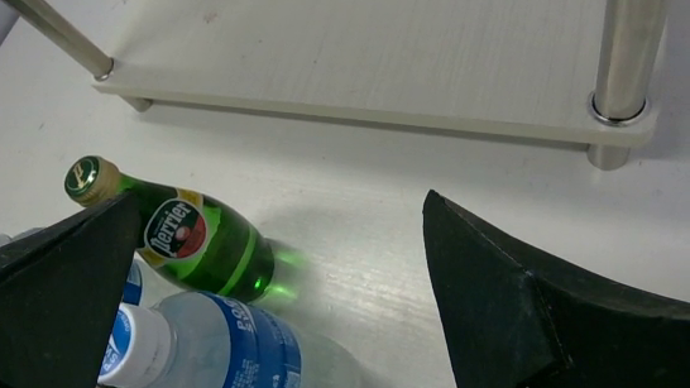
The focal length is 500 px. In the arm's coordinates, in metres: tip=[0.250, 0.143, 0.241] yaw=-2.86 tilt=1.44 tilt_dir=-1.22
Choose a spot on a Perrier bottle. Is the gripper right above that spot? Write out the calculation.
Perrier bottle: pixel (197, 245)
Where the gripper would land: (441, 339)
Error right in the image: about -0.127 m
Error up in the image: about 0.049 m
Image right, in the arm's axes = (cos(yaw), sin(yaw)) = (cos(-2.86), sin(-2.86)) = (-0.961, -0.278)
Image up, in the arm's axes = (-sin(yaw), cos(yaw)) = (0.278, -0.961)
Move = error right * image right + error up * image up = -0.127 * (-0.961, -0.278) + 0.049 * (0.278, -0.961) = (0.136, -0.012) m
Target = tip + move = (0.250, 0.143) + (0.136, -0.012) = (0.386, 0.131) m
Length of the move = sqrt(0.136^2 + (-0.012)^2) = 0.137 m
Lined up (within 0.02 m)? 0.137 >= 0.02, so no
